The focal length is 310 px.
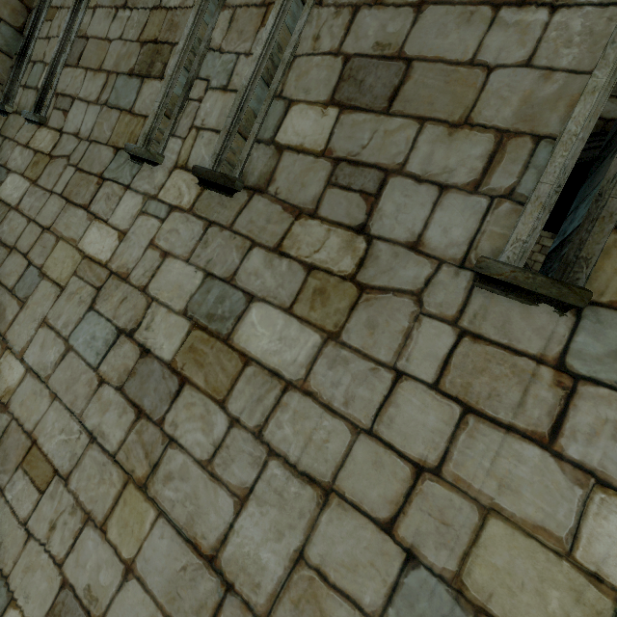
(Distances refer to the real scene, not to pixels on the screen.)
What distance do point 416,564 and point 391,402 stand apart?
699mm

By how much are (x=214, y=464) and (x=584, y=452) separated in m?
1.83

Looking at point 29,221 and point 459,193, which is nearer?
point 459,193

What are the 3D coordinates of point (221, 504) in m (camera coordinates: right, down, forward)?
(-0.49, 1.11, 1.74)

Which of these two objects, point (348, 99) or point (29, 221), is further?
point (29, 221)

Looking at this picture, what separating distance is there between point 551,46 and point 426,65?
63 centimetres

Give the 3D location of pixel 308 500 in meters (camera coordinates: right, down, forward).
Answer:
(0.00, 1.01, 1.61)

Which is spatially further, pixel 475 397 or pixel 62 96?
pixel 62 96

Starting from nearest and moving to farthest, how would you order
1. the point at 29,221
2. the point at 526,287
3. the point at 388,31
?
the point at 526,287 < the point at 388,31 < the point at 29,221

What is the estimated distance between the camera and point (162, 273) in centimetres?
240

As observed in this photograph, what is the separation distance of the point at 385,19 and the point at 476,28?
605 mm

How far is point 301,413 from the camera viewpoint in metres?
1.74

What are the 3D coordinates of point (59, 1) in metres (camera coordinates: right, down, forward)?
(-3.20, -3.95, 3.96)

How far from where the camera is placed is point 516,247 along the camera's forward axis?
1.57m

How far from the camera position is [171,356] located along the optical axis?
2.15 metres

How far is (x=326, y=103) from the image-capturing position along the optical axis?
2166 mm

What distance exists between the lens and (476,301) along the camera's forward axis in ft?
5.27

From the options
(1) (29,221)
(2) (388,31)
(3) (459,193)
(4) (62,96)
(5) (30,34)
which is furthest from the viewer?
(5) (30,34)

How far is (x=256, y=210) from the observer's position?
2.26 metres

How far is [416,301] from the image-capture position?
1.71m

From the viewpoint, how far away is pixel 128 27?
3.26 m

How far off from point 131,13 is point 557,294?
15.4 feet

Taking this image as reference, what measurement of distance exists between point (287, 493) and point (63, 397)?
6.39 feet
